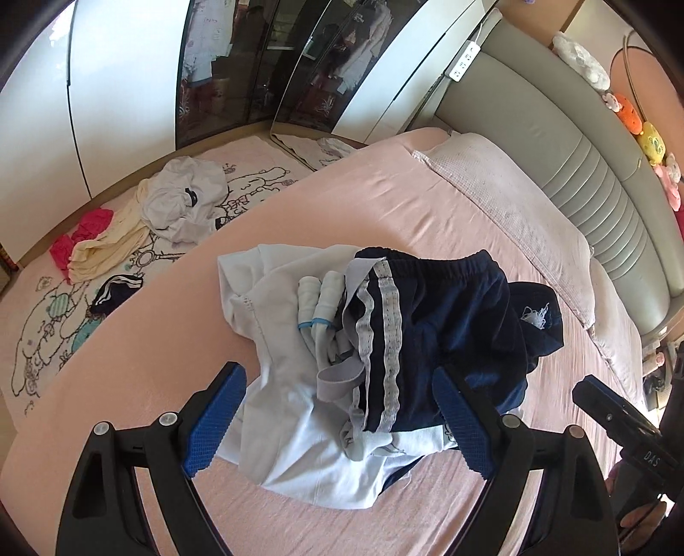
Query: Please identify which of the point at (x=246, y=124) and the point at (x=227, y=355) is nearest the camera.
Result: The point at (x=227, y=355).
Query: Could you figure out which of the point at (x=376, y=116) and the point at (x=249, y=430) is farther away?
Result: The point at (x=376, y=116).
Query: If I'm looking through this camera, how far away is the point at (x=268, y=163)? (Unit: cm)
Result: 102.4cm.
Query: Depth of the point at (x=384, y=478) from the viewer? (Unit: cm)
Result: 18.6cm.
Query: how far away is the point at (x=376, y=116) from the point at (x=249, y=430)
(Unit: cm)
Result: 193.2cm.
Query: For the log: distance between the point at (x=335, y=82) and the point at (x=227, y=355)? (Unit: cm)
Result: 159.1cm.
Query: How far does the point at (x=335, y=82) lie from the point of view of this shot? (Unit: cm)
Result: 116.2cm.
